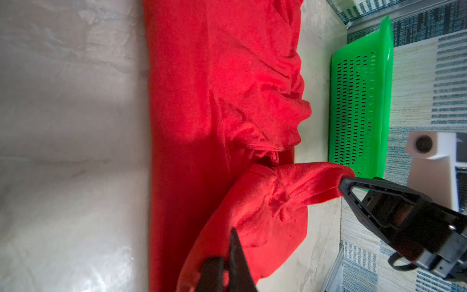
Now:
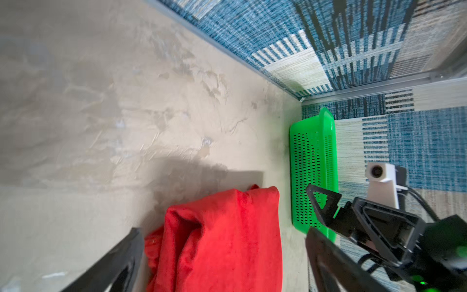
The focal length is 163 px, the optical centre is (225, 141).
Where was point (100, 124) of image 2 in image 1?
out of view
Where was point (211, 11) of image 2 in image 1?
out of view
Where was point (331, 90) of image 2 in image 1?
[394, 2]
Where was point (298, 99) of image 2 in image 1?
[344, 23]
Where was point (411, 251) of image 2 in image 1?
moved
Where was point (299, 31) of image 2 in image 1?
out of view
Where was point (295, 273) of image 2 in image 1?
[328, 224]
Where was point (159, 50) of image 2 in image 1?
out of view
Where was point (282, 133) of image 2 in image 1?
[322, 61]
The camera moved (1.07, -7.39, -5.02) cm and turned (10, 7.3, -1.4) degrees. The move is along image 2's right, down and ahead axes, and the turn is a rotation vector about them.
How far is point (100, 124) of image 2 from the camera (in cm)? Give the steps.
Match in image 1: out of view, so can't triangulate
Depth ≈ 14.5 cm
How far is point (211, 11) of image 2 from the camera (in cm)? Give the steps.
Match in image 1: out of view, so can't triangulate
Depth ≈ 23.7 cm
